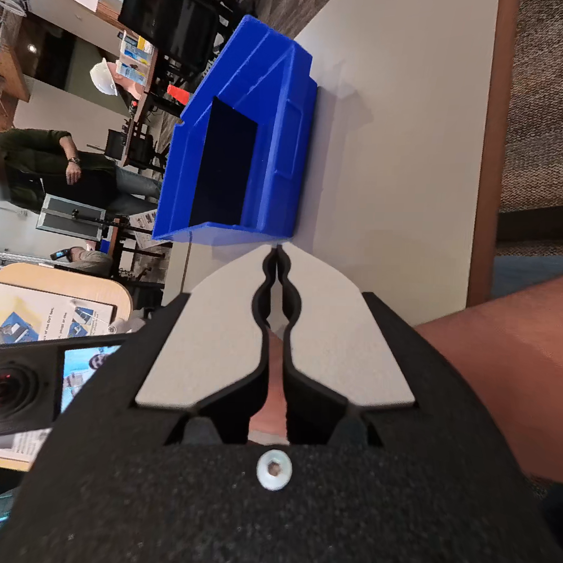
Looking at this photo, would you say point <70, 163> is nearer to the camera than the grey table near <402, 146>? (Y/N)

N

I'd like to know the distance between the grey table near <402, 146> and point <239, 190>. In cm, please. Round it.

Best guess: 26 centimetres.

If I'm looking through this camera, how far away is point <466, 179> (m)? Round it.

That's 0.18 metres.

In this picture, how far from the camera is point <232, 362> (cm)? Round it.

7 centimetres, roughly.

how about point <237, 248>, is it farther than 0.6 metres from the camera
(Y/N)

N

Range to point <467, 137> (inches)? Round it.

Point <467, 137> sits about 7 inches away.

